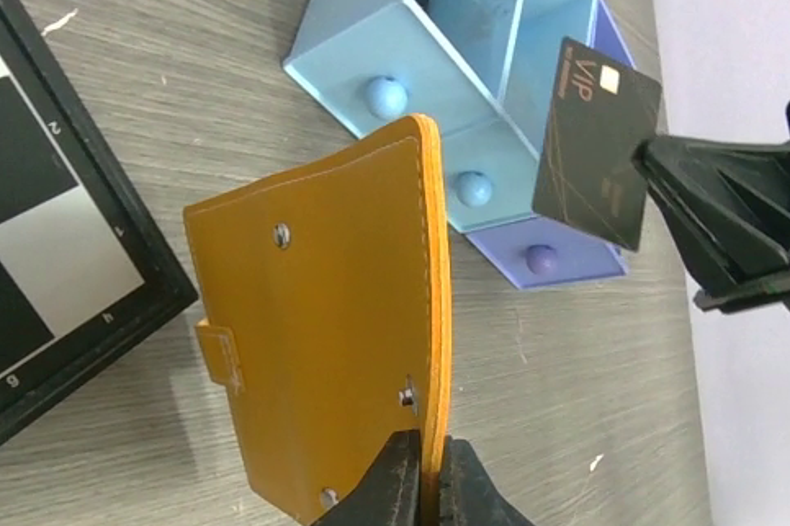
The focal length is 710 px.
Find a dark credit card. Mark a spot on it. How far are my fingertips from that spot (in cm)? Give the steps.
Where the fingertips would meet: pixel (423, 449), depth: about 14.9 cm
Dark credit card: pixel (604, 106), depth: about 30.0 cm
Ahead = object depth - fingertip depth = 30.0 - 14.9 = 15.1 cm
Right of the fingertips: about 7.4 cm
Down from the fingertips: about -12.7 cm
Distance = sqrt(ahead^2 + right^2 + down^2) = sqrt(15.1^2 + 7.4^2 + (-12.7)^2) = 21.1 cm
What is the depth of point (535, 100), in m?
0.43
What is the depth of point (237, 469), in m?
0.28
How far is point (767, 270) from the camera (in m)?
0.31
